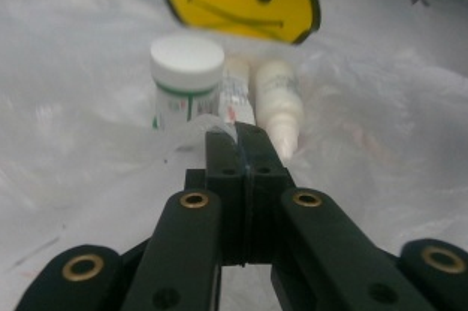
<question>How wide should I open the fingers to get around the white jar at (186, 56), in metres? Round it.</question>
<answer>0.04 metres</answer>
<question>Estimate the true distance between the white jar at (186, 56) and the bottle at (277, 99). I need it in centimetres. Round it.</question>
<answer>8 centimetres</answer>
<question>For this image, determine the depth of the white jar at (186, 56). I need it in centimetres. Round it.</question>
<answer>19 centimetres</answer>
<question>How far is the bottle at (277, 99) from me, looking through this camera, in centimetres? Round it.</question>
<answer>23 centimetres</answer>
